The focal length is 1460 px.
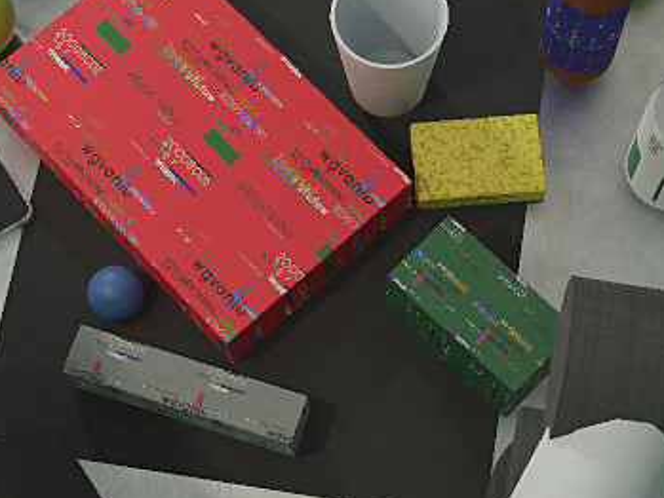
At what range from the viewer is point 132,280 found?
3.662ft

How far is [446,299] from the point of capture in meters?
1.062

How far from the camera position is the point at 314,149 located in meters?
1.128

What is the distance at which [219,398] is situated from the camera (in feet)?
3.525

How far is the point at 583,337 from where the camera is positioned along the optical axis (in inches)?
28.24

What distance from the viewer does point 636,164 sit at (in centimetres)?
113.3

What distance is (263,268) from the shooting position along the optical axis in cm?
109.6

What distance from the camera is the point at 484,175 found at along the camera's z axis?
3.762ft

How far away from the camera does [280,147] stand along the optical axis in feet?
3.705
